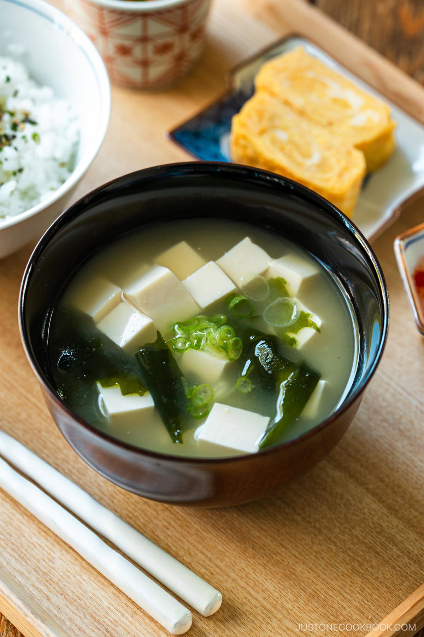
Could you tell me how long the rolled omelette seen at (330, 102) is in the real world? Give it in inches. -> 2.4 in
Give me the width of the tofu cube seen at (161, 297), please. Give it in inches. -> 0.9 in
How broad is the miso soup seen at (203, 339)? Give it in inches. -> 3.8 in
